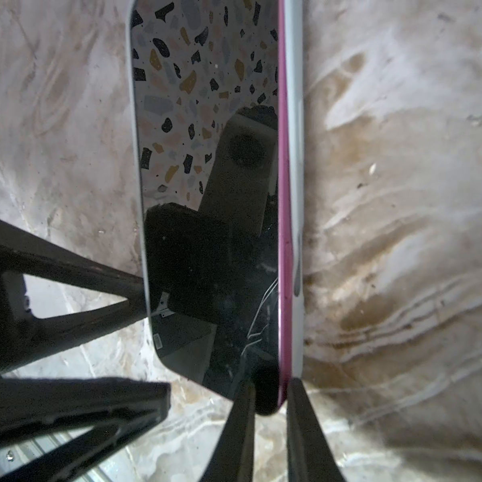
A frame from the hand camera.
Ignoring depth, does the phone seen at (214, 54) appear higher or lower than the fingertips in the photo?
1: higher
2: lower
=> 1
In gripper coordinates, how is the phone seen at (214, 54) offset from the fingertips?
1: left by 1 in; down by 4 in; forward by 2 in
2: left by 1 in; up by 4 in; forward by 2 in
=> 2
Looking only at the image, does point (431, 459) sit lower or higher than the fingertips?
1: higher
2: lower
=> 2
